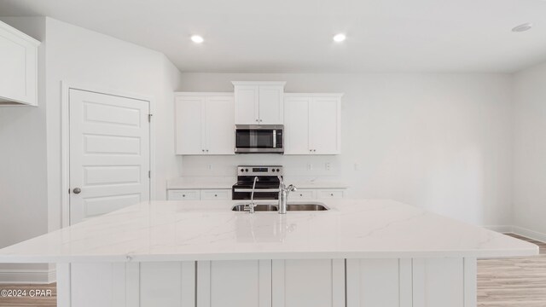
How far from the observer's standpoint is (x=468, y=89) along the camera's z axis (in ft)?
13.9

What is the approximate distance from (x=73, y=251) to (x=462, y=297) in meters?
1.74

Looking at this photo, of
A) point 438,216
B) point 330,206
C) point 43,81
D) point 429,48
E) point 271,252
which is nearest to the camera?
point 271,252

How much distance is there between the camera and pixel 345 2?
89.4 inches

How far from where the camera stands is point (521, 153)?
4.10 metres

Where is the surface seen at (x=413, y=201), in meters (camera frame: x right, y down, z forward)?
(2.29, 0.79, 4.21)

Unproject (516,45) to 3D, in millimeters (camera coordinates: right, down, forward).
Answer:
(3001, -1330, 3178)

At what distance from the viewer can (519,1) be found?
7.32ft

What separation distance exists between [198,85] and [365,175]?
3.08m

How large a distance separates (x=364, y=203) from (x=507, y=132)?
151 inches

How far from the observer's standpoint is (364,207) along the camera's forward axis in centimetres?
193

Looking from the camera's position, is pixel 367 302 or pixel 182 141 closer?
pixel 367 302

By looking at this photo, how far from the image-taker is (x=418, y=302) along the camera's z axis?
121 cm

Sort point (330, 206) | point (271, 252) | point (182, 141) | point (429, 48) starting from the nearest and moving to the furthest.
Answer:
point (271, 252)
point (330, 206)
point (429, 48)
point (182, 141)

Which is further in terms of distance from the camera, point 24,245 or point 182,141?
point 182,141

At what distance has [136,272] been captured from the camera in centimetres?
117

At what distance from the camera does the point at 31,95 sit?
2400 mm

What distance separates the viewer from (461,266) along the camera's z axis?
1.22 meters

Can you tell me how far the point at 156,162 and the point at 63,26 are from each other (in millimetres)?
1702

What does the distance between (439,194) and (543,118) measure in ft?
5.81

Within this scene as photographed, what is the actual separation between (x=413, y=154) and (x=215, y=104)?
10.8 feet

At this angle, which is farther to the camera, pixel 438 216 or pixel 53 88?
pixel 53 88

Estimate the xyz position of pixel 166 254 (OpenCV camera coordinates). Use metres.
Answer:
(-0.42, 0.40, 1.03)
